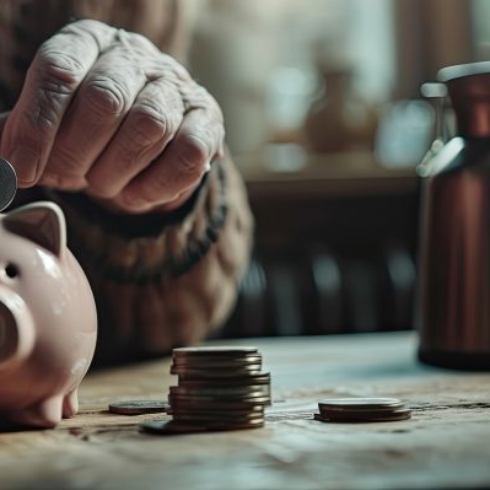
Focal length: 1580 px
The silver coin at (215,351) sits 49.9 centimetres from the camera.
